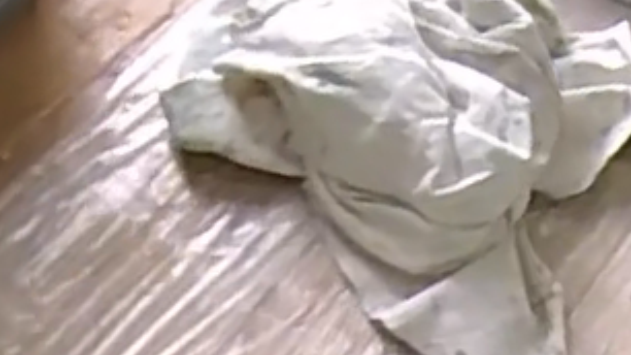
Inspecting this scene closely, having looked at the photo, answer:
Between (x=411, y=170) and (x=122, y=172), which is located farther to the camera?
(x=122, y=172)

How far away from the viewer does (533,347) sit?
1.433 ft

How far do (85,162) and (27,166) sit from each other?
2.1 cm

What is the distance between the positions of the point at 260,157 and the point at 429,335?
0.283ft

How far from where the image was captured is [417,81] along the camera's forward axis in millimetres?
421

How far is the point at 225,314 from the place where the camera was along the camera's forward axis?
45.0 cm

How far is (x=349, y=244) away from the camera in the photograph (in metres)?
0.459

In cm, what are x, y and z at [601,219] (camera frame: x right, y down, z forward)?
(10.2, 1.5, 46.7)

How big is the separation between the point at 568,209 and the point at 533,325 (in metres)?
0.050

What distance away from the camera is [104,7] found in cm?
51.4

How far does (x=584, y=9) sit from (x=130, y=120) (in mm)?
184

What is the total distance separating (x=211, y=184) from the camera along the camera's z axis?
475 mm

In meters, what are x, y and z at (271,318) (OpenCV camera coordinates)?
(-0.015, 0.048, 0.450)

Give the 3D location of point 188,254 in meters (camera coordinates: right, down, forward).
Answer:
(-0.044, 0.027, 0.462)

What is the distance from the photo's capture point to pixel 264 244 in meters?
0.464

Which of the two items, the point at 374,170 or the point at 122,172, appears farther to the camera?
the point at 122,172

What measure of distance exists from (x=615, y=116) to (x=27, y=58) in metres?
0.221

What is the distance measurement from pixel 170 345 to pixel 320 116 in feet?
0.301

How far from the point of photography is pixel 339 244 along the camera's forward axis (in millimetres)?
461

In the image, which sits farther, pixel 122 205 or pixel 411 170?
pixel 122 205

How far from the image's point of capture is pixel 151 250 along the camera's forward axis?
463 mm
